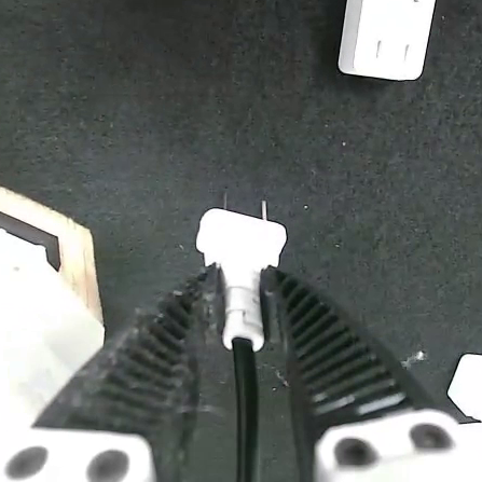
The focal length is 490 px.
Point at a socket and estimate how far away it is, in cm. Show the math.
Pixel: (388, 17)
Edge pixels: (345, 12), (431, 25)
Apparent span = sqrt((431 - 345)^2 + (25 - 12)^2) = 87 px
Actual span: about 3.3 cm
Depth = focal length * actual span / apparent span = 490 * 3.3 / 87 = 18.6 cm
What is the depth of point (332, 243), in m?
0.232
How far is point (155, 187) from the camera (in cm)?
20.1
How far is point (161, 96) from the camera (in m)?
0.191
